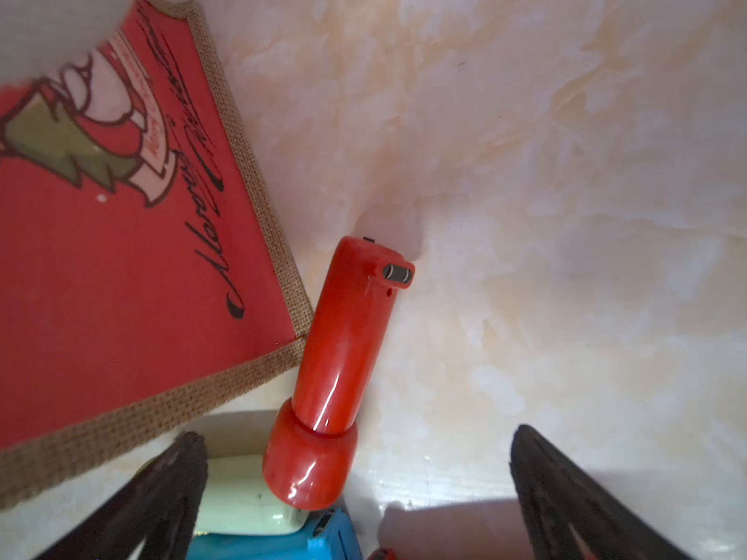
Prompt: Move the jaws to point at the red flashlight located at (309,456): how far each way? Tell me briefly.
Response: Move 2.4 cm to the left and 5.3 cm down.

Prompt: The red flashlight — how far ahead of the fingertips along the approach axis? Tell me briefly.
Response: The red flashlight: 3.4 cm.

